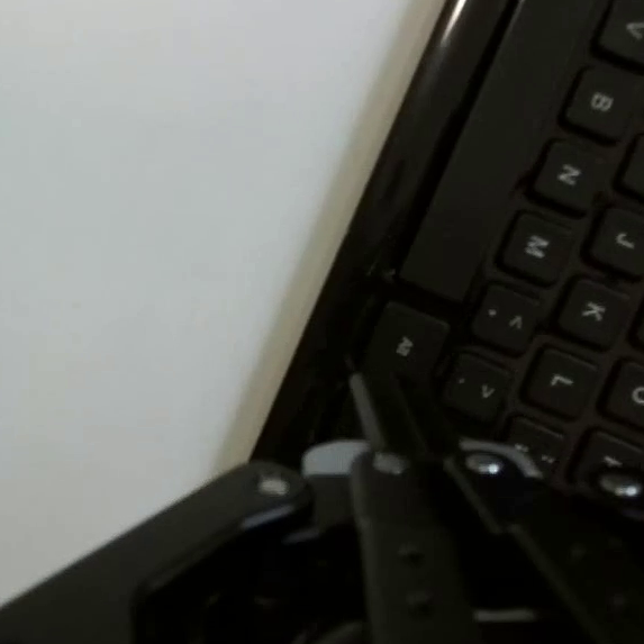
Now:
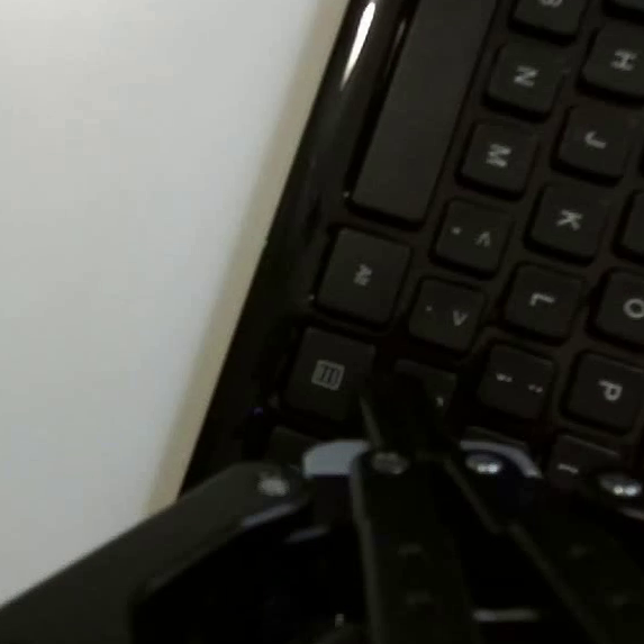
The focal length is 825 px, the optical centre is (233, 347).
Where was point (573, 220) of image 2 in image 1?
[630, 244]
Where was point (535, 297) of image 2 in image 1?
[588, 310]
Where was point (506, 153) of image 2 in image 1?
[577, 176]
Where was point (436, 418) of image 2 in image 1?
on the gripper
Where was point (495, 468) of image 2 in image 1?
on the gripper
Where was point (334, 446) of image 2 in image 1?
on the gripper
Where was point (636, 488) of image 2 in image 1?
on the gripper
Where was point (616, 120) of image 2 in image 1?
out of view
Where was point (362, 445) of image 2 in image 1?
on the gripper
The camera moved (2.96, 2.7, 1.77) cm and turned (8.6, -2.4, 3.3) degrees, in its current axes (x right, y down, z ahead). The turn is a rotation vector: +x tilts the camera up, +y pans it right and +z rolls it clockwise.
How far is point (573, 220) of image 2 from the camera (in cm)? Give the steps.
In image 1: (630, 244)
Lens distortion: small
With the camera's turn undone = (630, 244) rotated by (-8.6, 2.4, -3.3) degrees = (666, 344)
Disparity in y = 344 - 220 = 124 px
Pixels from centre = 344 - 347 = -3 px
Depth = (focal length * move down - pixels from centre * move ahead) / disparity = (825 * 2.7 - (-3) * 1.77) / 124 = (2227.5 - (-5.31)) / 124 = 2232.81 / 124 = 18.0 cm
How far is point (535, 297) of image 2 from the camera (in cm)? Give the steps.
In image 1: (588, 310)
Lens distortion: small
With the camera's turn undone = (588, 310) rotated by (-8.6, 2.4, -3.3) degrees = (632, 413)
Disparity in y = 413 - 297 = 116 px
Pixels from centre = 413 - 347 = 66 px
Depth = (focal length * move down - pixels from centre * move ahead) / disparity = (825 * 2.7 - 66 * 1.77) / 116 = (2227.5 - 116.82) / 116 = 2110.68 / 116 = 18.2 cm
